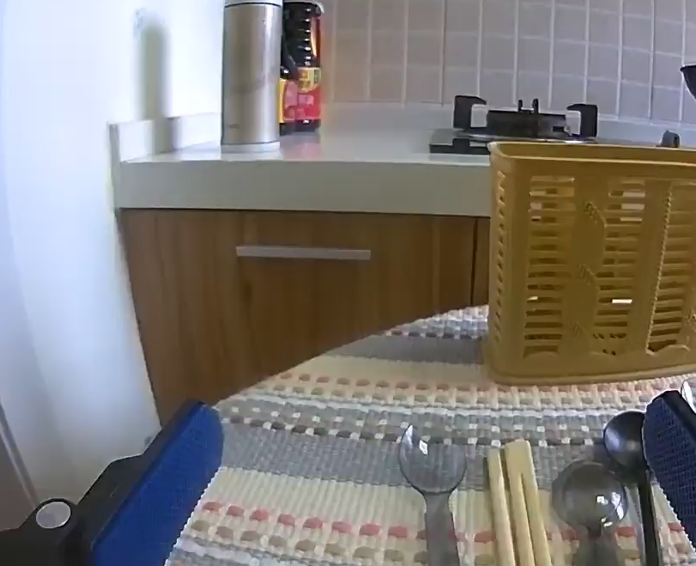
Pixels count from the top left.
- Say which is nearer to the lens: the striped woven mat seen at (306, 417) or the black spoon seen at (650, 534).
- The black spoon
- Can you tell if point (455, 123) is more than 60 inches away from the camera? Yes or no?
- No
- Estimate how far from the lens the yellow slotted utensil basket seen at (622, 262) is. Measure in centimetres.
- Approx. 27.5 centimetres
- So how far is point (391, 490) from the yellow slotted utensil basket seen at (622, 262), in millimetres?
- Approx. 181 millimetres
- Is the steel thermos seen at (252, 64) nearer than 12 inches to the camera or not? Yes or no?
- No
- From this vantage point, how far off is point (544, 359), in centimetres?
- Approx. 30.7 centimetres
